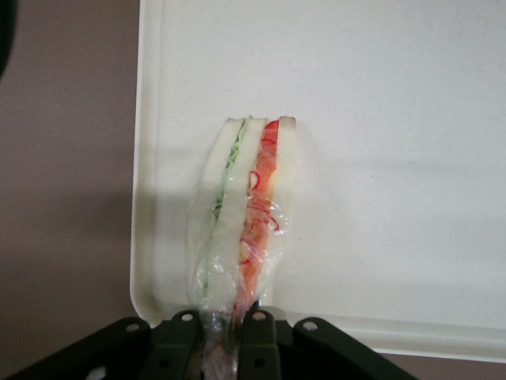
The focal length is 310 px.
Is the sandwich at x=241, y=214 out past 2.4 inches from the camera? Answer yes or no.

yes

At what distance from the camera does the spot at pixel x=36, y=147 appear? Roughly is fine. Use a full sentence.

From the lens, the spot at pixel x=36, y=147 is about 9 inches away.

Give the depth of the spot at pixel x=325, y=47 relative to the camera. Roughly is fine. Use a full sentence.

The distance between the lens and the spot at pixel x=325, y=47 is 8 inches.

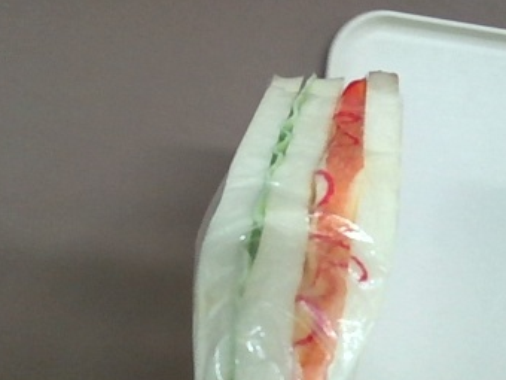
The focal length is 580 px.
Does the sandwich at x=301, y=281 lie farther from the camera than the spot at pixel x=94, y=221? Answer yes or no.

no

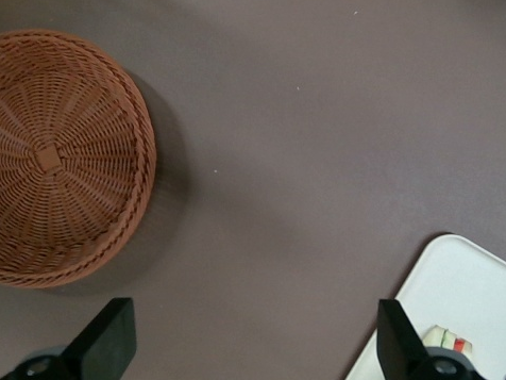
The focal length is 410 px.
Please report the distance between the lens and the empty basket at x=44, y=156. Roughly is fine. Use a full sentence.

The distance between the lens and the empty basket at x=44, y=156 is 21 inches.

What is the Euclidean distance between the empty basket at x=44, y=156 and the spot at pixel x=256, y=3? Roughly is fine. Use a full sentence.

The direct distance between the empty basket at x=44, y=156 and the spot at pixel x=256, y=3 works out to 13 inches.

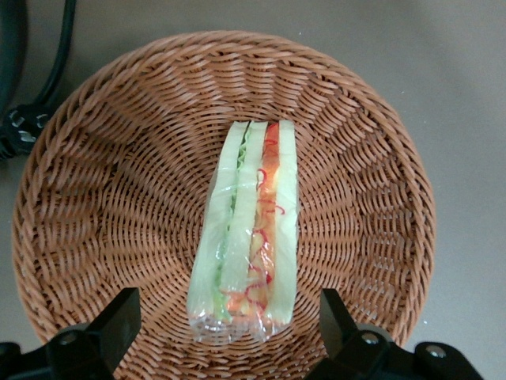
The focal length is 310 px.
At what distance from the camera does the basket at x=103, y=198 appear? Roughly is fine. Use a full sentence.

The camera depth at the basket at x=103, y=198 is 10 inches.

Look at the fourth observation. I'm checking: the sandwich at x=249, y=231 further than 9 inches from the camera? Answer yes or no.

no

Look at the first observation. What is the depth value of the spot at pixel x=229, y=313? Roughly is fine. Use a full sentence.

The distance between the lens and the spot at pixel x=229, y=313 is 5 inches.

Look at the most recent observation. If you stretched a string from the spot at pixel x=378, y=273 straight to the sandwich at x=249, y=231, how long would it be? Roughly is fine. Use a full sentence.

The straight-line distance between the spot at pixel x=378, y=273 and the sandwich at x=249, y=231 is 6 inches.

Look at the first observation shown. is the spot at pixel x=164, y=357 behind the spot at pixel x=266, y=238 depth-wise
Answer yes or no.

no

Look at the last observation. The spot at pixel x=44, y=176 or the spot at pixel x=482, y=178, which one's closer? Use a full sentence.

Checking the spot at pixel x=482, y=178 against the spot at pixel x=44, y=176, the one with less depth is the spot at pixel x=44, y=176.

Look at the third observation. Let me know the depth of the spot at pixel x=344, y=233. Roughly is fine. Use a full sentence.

The camera sees the spot at pixel x=344, y=233 at a depth of 19 inches.

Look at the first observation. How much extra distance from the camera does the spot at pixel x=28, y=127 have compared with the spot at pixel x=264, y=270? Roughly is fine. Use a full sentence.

The difference in camera distance, the spot at pixel x=28, y=127 minus the spot at pixel x=264, y=270, is 3 inches.

